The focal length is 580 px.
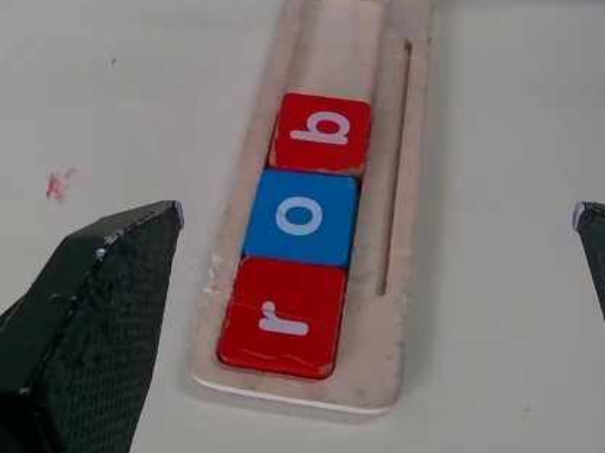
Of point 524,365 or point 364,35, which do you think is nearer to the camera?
point 524,365

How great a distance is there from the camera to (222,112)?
0.690 feet

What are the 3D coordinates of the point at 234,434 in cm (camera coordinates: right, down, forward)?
(-1.8, 5.6, 16.0)

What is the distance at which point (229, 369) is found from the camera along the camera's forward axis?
6.35 inches

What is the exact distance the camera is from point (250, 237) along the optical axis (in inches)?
6.92

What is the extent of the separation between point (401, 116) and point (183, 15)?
4.05 inches

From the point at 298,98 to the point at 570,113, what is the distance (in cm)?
10.1

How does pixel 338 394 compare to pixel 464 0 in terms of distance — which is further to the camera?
pixel 464 0

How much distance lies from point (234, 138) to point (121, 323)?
13.3 centimetres

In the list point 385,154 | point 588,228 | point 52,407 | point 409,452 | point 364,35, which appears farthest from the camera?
point 364,35

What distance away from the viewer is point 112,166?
201mm

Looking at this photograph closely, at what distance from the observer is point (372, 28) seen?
0.738ft

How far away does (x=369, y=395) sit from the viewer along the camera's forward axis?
15.7 centimetres

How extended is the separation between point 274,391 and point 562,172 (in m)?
0.12

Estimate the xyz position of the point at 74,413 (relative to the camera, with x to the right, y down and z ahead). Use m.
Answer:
(-0.026, 0.021, 0.067)

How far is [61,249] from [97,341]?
0.046ft

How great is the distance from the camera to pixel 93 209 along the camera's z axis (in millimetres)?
193

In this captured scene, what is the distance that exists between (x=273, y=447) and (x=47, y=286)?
0.10m

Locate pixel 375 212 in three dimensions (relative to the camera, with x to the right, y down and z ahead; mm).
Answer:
(23, -5, 184)

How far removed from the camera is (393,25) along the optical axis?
22.4cm

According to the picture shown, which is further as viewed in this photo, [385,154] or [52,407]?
[385,154]

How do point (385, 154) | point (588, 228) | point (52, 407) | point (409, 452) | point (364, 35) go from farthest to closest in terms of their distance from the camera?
point (364, 35) > point (385, 154) > point (409, 452) > point (588, 228) > point (52, 407)

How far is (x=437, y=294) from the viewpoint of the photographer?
17.6 cm
